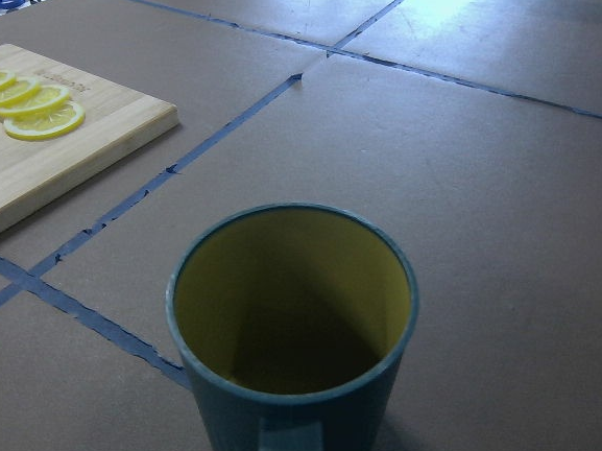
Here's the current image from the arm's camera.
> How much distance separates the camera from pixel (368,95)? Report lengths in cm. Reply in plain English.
The distance between the camera and pixel (368,95) comes out to 46.2 centimeters.
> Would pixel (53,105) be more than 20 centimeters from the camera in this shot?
yep
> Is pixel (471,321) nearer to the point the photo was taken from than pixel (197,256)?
nope
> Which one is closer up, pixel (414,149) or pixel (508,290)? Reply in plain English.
Comparing pixel (414,149) and pixel (508,290), the smaller distance from the camera belongs to pixel (508,290).
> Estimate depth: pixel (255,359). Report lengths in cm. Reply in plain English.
The z-distance from the camera to pixel (255,359) is 23.6 centimeters.
